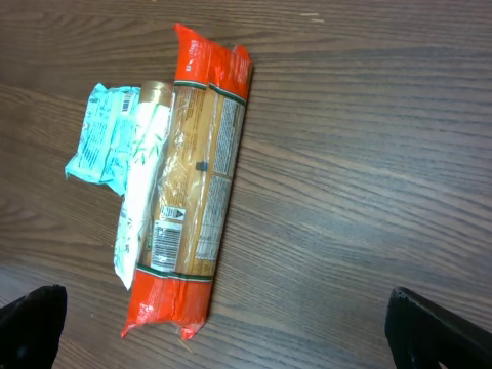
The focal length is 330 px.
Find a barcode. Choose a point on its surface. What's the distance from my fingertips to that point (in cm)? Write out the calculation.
Where the fingertips would meet: pixel (222, 305), depth ≈ 9.5 cm
Barcode: pixel (166, 242), depth ≈ 30.6 cm
Ahead = object depth - fingertip depth = 30.6 - 9.5 = 21.1 cm
Right of the fingertips ≈ -5.2 cm
Down from the fingertips ≈ 2.0 cm
Total distance = √(ahead² + right² + down²) = √(21.1² + (-5.2)² + 2.0²) = 21.8 cm
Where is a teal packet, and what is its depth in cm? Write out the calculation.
Pixel: (97, 165)
Opposite edges: (94, 183), (108, 89)
Size in pixels = √((108 - 94)² + (183 - 89)²) = 95 px
True size ≈ 11.7 cm
Distance = focal length · true size / size in pixels = 330 · 11.7 / 95 = 40.6 cm
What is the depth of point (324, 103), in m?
0.329
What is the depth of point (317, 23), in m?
0.345
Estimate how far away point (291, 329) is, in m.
0.307
